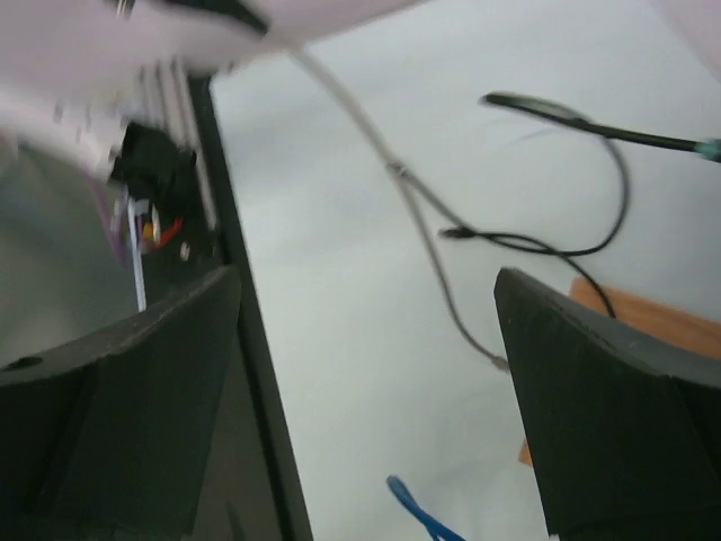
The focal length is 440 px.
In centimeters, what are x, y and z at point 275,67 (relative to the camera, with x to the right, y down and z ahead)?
(-17.0, -38.9, 82.6)

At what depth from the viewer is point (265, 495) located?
1.615 ft

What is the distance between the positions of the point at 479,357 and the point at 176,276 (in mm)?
411

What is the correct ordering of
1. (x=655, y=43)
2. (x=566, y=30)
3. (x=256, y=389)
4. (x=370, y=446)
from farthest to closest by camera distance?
(x=566, y=30), (x=655, y=43), (x=256, y=389), (x=370, y=446)

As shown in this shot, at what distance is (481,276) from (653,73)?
39.6 centimetres

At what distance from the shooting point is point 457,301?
0.583m

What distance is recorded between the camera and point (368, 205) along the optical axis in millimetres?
700

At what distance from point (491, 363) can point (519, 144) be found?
0.378 m

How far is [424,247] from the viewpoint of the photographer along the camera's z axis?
0.640m

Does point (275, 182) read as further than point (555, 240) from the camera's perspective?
Yes

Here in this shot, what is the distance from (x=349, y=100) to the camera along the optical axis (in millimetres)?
765

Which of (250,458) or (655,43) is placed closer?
(250,458)

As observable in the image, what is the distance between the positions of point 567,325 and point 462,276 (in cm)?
50.7

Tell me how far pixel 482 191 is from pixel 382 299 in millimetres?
233

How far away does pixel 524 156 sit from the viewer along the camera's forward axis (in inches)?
27.45

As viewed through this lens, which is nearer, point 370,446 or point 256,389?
point 370,446

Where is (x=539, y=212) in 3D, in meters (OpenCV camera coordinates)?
(0.251, -0.088, 0.635)

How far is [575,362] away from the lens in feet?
0.315

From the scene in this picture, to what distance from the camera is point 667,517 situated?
2.53 inches

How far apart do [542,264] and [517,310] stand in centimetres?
49.5

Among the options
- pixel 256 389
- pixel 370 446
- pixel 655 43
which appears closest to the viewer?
pixel 370 446

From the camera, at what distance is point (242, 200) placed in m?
0.752

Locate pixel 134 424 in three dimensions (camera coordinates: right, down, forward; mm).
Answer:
(-46, 30, 86)
